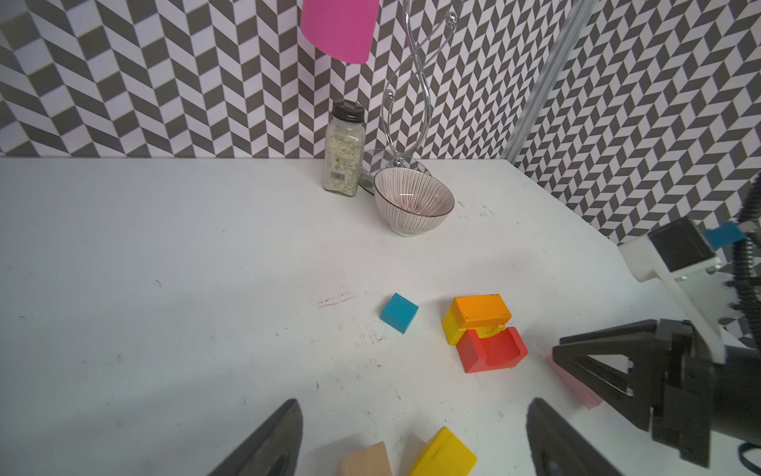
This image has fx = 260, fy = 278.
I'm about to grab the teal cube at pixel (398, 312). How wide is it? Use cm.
3.1 centimetres
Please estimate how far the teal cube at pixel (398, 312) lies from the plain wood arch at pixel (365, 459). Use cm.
12.6 centimetres
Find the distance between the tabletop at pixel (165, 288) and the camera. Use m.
0.238 metres
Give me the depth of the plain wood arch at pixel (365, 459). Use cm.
17.2 centimetres
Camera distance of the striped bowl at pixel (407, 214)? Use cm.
32.8 centimetres
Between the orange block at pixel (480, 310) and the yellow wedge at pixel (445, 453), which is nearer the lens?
the yellow wedge
